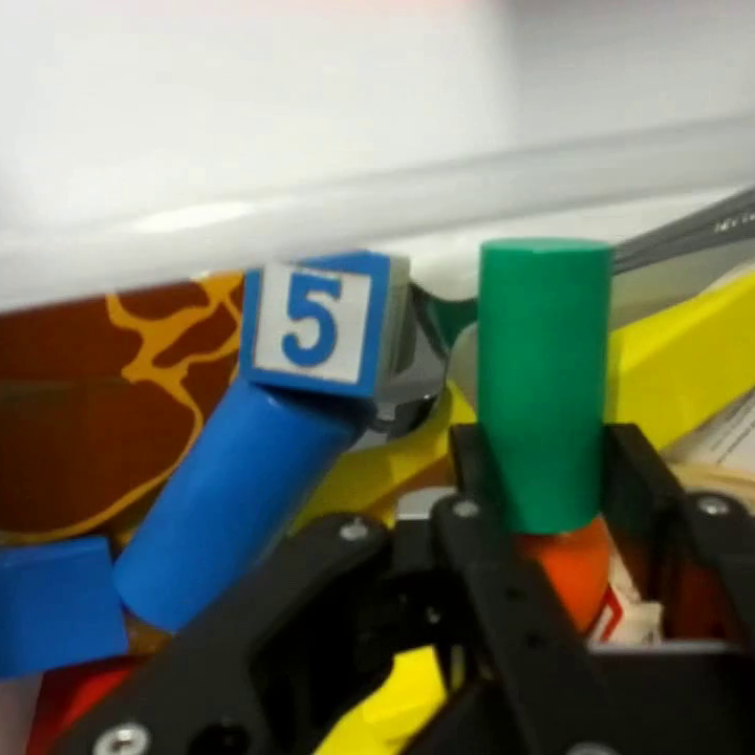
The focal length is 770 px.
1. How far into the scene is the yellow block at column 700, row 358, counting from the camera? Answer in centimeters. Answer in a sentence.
The estimated depth of the yellow block at column 700, row 358 from the camera is 19.2 centimeters.
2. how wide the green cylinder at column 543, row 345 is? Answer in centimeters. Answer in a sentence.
The real width of the green cylinder at column 543, row 345 is roughly 2.7 centimeters.
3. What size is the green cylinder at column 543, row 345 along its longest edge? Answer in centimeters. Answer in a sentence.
Based on the photo, the length of the green cylinder at column 543, row 345 is estimated at 6.2 centimeters.
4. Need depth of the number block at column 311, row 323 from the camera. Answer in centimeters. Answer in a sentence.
The distance from the camera to the number block at column 311, row 323 is 15.6 centimeters.
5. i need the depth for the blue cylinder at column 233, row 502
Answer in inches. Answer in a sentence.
The camera sees the blue cylinder at column 233, row 502 at a depth of 6.6 inches.
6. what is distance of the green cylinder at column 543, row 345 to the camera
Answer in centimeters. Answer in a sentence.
The green cylinder at column 543, row 345 appears at a camera distance of 15.4 centimeters.
